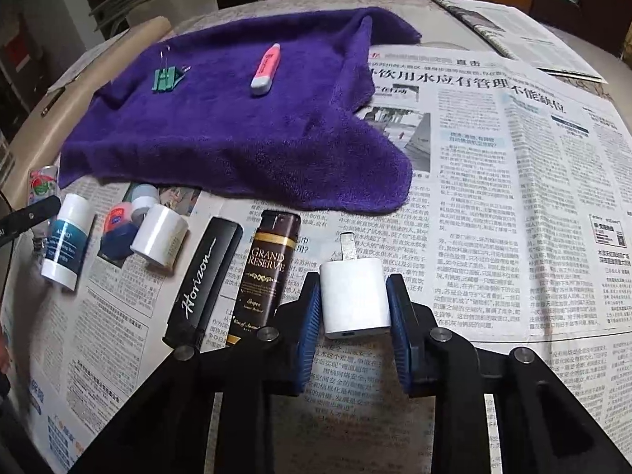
**If a robot mixed up left and right and fetched what it thought was the right one of the newspaper seen at (530,229) and the charger seen at (354,301) in this image, which would it bring, the newspaper seen at (530,229) or the charger seen at (354,301)?**
the charger

**Quick one: tapping the charger seen at (354,301) to move it nearer the newspaper seen at (530,229). right or left side, as seen in the image?**
left

**Counting pixel rows from the top of the image, which of the newspaper seen at (530,229) or the charger seen at (354,301) has the lower row index?**
the newspaper

